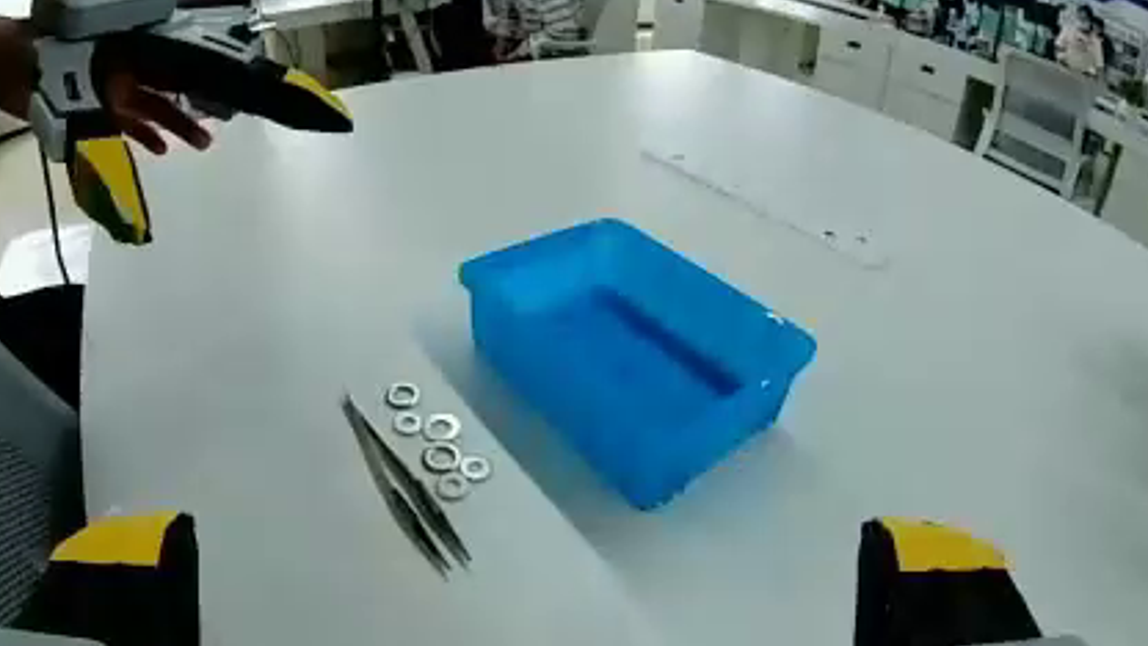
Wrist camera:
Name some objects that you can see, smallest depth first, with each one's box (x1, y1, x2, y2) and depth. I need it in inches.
- metal tweezers: [342, 395, 472, 577], 9.7 in
- metal washer: [422, 442, 461, 475], 10.8 in
- blue plastic tray: [461, 218, 817, 508], 13.3 in
- white cabinet: [880, 80, 960, 144], 78.8 in

